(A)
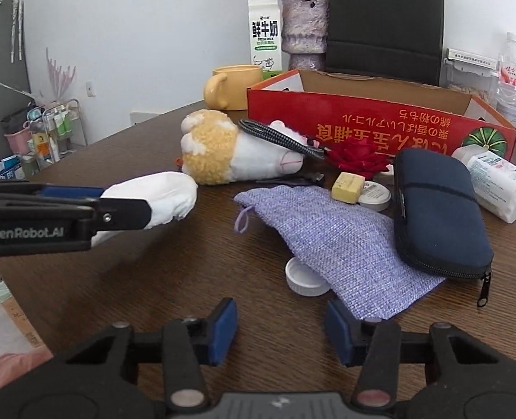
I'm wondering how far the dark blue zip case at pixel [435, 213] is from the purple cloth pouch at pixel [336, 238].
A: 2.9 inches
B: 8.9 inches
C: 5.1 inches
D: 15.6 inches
A
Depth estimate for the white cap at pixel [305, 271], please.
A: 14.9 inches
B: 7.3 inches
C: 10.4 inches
B
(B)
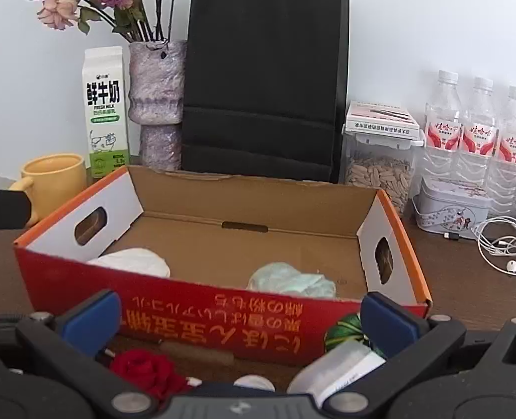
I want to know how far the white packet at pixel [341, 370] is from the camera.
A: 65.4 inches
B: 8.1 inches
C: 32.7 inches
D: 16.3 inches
B
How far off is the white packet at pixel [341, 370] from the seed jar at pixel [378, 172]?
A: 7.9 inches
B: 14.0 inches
B
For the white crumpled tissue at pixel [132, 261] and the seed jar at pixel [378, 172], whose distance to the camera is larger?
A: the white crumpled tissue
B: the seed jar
B
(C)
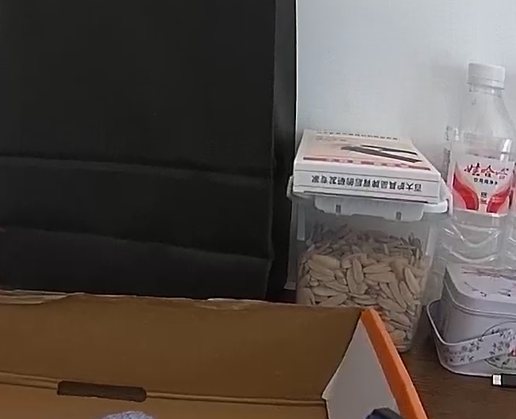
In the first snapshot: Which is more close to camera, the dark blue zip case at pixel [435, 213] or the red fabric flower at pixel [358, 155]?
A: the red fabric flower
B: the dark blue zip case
B
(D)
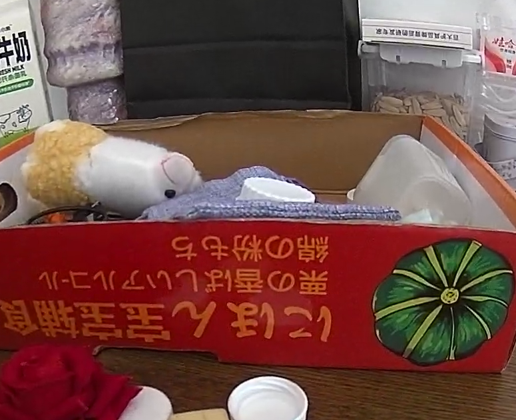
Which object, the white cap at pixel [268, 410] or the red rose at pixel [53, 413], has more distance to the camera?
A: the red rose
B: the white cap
B
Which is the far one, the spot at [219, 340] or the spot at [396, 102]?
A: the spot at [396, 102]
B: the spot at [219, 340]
A
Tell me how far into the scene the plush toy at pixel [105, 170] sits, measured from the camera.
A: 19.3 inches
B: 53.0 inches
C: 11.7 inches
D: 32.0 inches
C
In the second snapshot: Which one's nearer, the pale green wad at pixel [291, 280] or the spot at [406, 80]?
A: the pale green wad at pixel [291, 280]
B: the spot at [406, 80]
A
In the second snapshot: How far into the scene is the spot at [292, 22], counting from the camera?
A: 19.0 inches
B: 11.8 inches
A
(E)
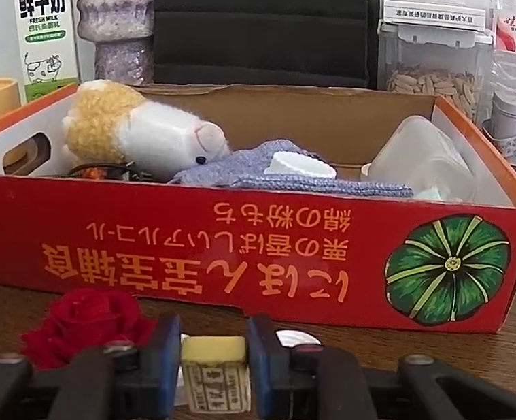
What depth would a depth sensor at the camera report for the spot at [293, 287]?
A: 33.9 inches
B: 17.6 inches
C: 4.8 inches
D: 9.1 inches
D
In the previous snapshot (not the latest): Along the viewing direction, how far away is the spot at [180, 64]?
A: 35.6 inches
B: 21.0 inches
B
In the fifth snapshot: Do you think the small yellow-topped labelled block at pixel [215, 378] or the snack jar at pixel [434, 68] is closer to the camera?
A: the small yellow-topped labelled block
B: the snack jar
A
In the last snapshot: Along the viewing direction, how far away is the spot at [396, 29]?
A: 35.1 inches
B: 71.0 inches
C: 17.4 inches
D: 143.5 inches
C
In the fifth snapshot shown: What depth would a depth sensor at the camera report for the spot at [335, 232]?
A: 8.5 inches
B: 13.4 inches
A
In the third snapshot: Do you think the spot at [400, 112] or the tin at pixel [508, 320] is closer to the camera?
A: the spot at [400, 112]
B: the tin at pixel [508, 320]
B
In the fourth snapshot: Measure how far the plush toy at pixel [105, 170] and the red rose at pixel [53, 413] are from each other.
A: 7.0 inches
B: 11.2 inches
A
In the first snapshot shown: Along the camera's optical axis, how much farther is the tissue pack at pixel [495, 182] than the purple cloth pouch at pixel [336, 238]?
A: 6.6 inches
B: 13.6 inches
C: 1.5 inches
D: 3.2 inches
C
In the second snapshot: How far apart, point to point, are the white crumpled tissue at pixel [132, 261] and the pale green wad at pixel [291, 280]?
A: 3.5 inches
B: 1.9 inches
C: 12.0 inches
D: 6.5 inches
D
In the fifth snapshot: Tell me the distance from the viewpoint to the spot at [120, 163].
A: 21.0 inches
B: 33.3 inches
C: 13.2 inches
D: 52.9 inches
C
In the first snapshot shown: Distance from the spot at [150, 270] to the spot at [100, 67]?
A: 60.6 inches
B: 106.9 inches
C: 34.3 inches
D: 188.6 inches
A
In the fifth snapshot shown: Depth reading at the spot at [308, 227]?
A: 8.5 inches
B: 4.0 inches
A
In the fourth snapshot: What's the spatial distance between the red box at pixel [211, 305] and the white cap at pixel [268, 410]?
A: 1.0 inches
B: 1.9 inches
B
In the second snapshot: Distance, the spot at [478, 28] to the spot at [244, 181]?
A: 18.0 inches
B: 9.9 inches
A
